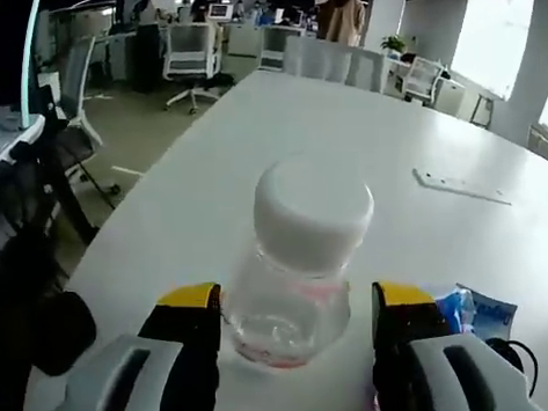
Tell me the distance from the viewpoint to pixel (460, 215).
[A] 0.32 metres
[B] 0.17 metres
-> A
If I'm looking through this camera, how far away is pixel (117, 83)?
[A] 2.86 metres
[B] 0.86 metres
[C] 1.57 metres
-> A
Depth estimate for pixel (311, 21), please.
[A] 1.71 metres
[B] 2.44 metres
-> B
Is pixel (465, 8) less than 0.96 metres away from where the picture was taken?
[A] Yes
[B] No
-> B
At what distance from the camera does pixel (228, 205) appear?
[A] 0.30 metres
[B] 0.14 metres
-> A
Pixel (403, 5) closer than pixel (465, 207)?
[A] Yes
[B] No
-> B
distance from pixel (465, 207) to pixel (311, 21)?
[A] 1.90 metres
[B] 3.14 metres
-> B
